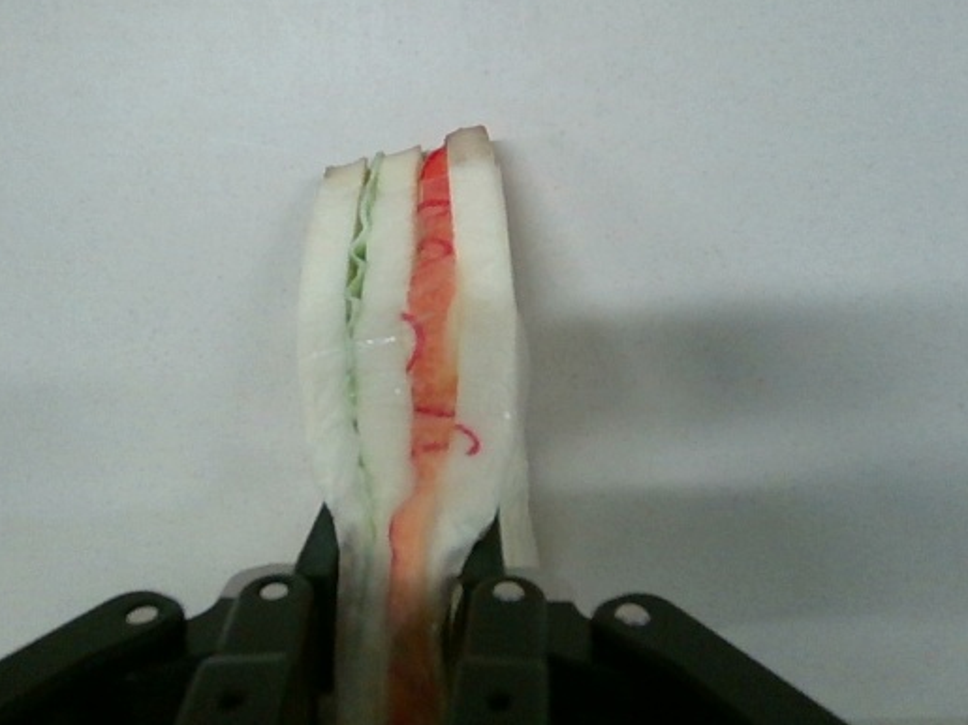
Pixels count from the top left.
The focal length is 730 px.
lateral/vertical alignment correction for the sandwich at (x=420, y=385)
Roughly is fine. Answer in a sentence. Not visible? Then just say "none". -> The offset is 0 cm to the right and 4 cm up.
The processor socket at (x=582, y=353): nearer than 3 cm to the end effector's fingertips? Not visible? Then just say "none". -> none
